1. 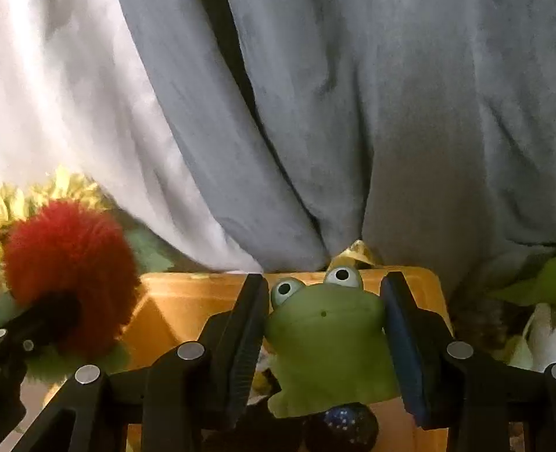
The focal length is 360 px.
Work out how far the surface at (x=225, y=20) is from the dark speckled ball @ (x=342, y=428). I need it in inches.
roughly 13.8 inches

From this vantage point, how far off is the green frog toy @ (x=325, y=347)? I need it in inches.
Its depth is about 4.1 inches.

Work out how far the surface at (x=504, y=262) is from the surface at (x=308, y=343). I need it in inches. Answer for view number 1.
Roughly 13.9 inches in a straight line.

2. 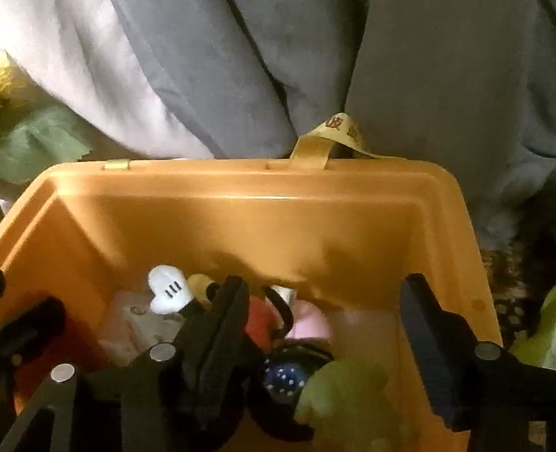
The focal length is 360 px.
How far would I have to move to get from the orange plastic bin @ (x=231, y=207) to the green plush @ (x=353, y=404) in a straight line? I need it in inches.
That's roughly 5.2 inches.

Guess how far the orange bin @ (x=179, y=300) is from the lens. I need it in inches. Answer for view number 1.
Its depth is about 13.7 inches.

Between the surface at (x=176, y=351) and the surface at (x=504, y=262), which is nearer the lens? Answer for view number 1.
I'd say the surface at (x=176, y=351).

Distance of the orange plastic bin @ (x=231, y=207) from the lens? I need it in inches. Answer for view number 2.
It's about 8.6 inches away.

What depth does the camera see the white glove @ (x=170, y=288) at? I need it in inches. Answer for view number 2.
Roughly 7.1 inches from the viewpoint.

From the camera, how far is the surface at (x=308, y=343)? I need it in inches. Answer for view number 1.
Somewhere near 4.1 inches.

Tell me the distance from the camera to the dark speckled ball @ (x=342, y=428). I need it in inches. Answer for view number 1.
The camera is 9.7 inches from the dark speckled ball @ (x=342, y=428).

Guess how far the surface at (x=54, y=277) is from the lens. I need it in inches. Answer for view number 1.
It's roughly 5.3 inches from the lens.

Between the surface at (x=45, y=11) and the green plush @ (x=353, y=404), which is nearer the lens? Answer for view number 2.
Looks like the green plush @ (x=353, y=404).

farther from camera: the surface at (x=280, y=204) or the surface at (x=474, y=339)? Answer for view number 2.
The surface at (x=280, y=204) is farther.

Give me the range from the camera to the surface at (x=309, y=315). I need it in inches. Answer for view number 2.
That's 9.2 inches.

